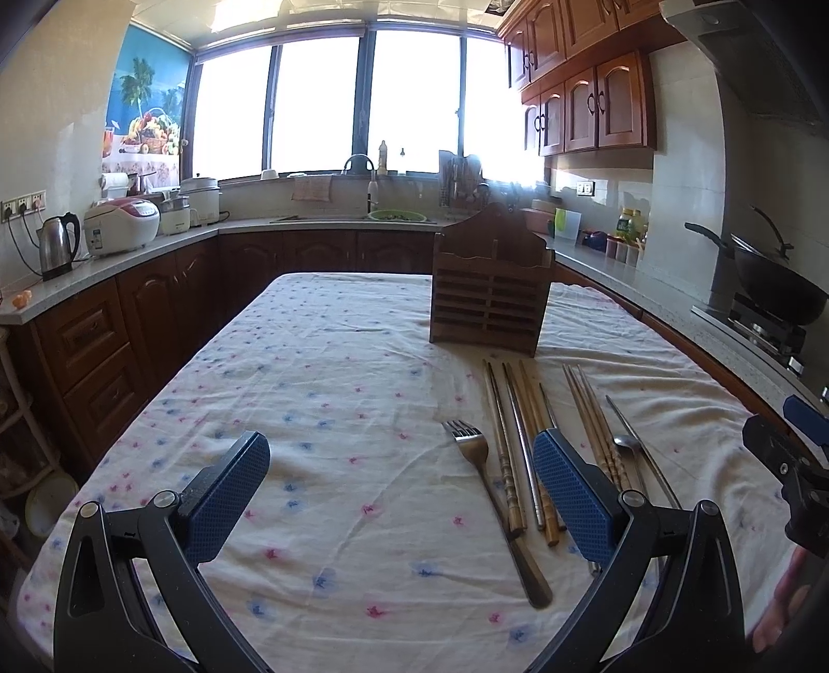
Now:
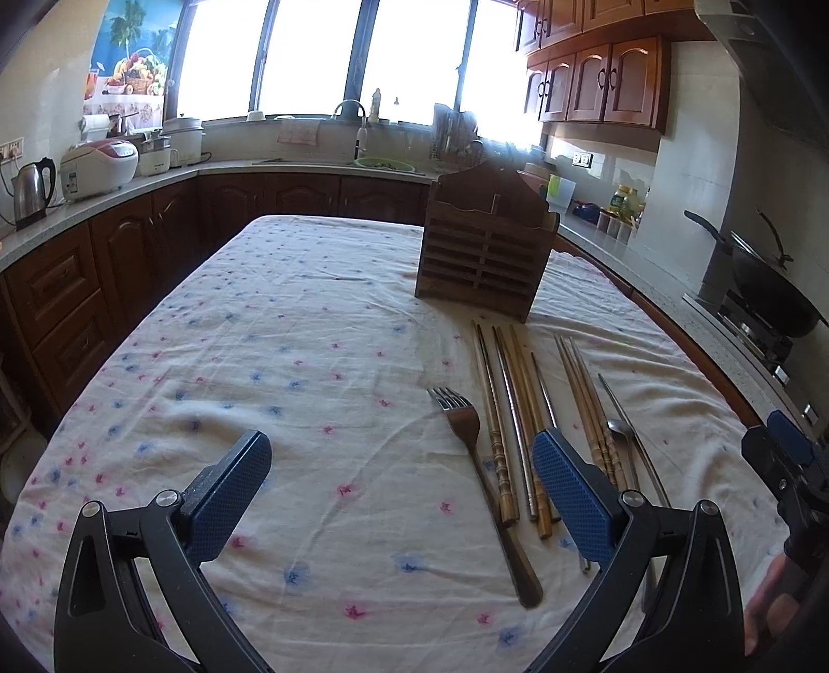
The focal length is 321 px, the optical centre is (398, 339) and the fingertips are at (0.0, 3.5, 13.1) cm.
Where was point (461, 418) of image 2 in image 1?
[472, 446]
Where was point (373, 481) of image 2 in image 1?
[393, 501]
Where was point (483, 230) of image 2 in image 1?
[486, 274]
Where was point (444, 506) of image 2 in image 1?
[457, 520]
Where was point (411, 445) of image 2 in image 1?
[427, 471]
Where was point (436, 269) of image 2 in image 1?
[447, 315]
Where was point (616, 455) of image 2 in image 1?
[622, 467]
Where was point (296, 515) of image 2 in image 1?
[324, 530]
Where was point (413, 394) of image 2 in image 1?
[428, 428]
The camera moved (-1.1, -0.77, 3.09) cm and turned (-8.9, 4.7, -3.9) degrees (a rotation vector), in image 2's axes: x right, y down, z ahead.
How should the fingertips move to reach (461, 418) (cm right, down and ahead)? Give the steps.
Match in image 1: (472, 446)
Lens distortion: too large to triangulate
Depth by eye ≈ 20.4 cm
Right of the camera ≈ 4.1 cm
Down from the camera ≈ 5.2 cm
From the fingertips = (right, down, depth) - fingertips = (4.1, 5.2, 20.4) - (0.0, 3.5, 13.1) = (4.1, 1.7, 7.3) cm
Between the fingers? no
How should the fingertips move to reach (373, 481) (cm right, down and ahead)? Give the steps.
Match in image 1: (393, 501)
Lens distortion: too large to triangulate
Depth by eye ≈ 17.1 cm
Right of the camera ≈ -1.4 cm
Down from the camera ≈ 8.1 cm
From the fingertips = (right, down, depth) - fingertips = (-1.4, 8.1, 17.1) - (0.0, 3.5, 13.1) = (-1.4, 4.6, 4.0) cm
Between the fingers? no
